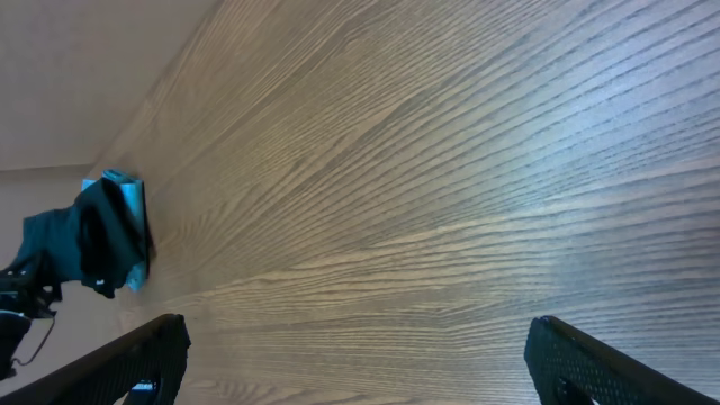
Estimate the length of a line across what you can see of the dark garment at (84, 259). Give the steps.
Actual size: about 20.0 cm
Endpoints: (58, 209), (103, 295)
Size in the image = sqrt((103 - 58)^2 + (295 - 209)^2) = 97 px
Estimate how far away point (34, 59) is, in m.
0.504
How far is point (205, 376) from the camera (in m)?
0.676
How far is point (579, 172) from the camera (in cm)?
25.6
